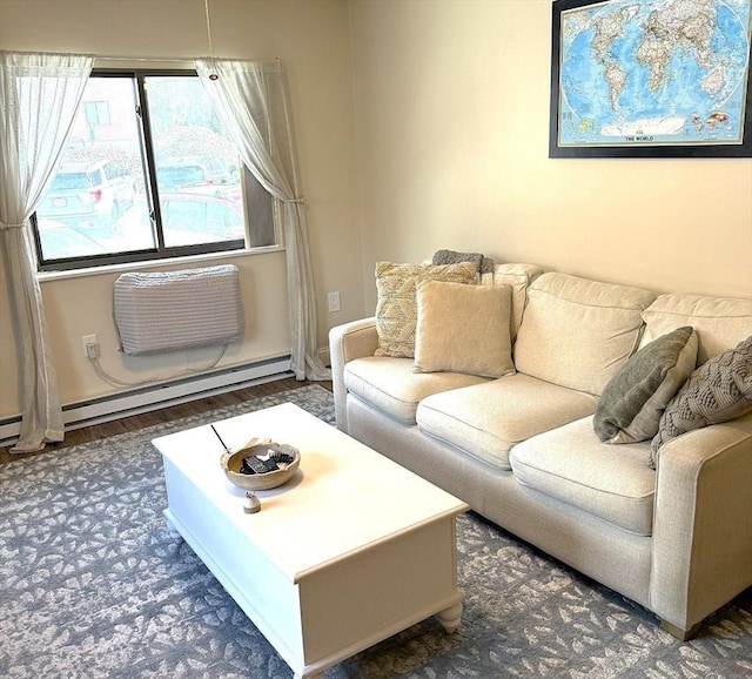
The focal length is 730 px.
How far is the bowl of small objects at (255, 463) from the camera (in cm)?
236.7
